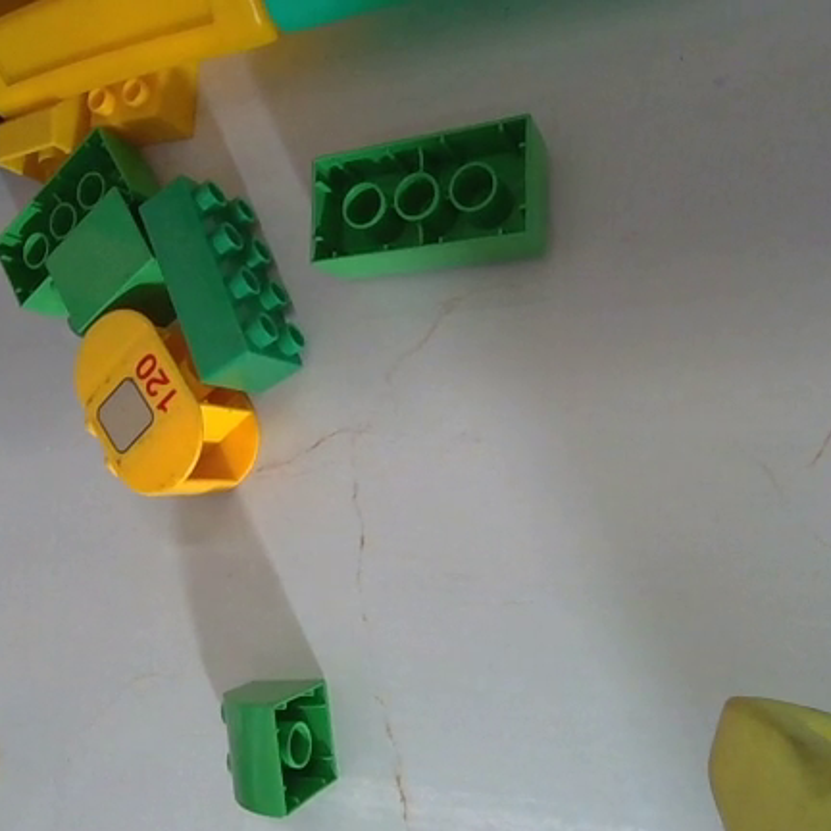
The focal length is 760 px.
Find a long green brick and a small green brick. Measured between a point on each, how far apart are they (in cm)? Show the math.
Long green brick: at (443, 201), depth ≈ 20.3 cm
Small green brick: at (227, 297), depth ≈ 22.1 cm
Gap across the image ≈ 6.5 cm
Depth gap = 22.1 - 20.3 = 1.8 cm
Straight-line distance = √(gap across the image² + depth gap²) = √(6.5² + 1.8²) = 6.7 cm
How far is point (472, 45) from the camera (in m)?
0.221
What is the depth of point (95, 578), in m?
0.284
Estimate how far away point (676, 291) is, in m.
0.194
